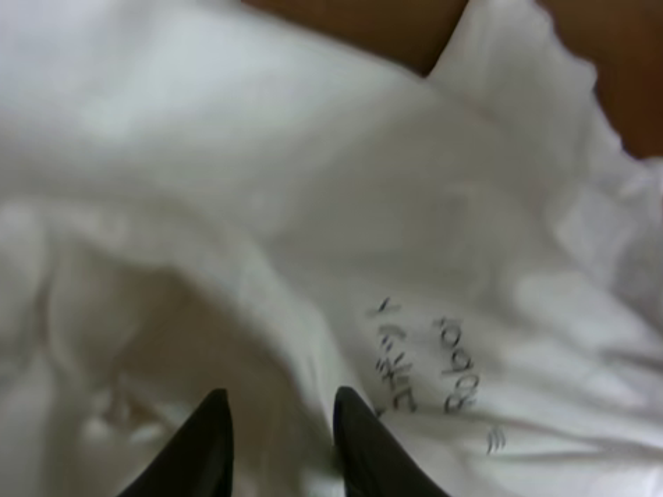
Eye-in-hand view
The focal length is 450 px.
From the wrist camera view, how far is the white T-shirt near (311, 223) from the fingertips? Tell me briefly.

9.2 centimetres from the fingertips.

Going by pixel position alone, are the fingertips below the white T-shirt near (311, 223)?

Yes.

